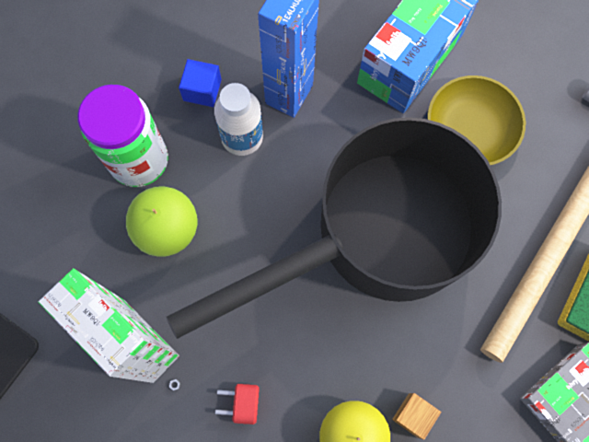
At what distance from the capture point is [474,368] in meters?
0.690

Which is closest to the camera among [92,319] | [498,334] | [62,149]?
[92,319]

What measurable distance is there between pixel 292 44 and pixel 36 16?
36.4 cm

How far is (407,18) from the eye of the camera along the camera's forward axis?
70.6 centimetres

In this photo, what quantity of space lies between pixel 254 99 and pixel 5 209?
0.981ft

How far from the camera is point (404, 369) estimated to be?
2.262 ft

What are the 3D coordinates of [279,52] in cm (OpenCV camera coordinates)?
(-1.4, -15.9, 63.4)

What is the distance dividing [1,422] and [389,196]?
1.514 feet

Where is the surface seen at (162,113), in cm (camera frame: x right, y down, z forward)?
(-14.9, -12.1, 76.2)

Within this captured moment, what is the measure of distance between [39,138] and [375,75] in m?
0.379

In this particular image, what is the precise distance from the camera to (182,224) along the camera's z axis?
670mm

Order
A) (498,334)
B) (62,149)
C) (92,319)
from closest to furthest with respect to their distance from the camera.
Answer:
(92,319) < (498,334) < (62,149)

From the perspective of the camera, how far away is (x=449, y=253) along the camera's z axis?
2.353 ft

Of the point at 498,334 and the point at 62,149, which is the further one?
the point at 62,149

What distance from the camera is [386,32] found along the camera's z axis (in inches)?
27.62

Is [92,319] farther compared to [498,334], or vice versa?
[498,334]

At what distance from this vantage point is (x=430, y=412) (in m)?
0.648

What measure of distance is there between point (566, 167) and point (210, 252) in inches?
15.91

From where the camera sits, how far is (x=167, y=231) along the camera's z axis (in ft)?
2.174

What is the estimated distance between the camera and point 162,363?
647 mm

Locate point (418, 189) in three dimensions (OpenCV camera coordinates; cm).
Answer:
(13.5, -3.5, 73.6)

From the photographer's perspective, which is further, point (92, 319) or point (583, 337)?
point (583, 337)

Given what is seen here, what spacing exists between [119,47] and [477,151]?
1.394 ft
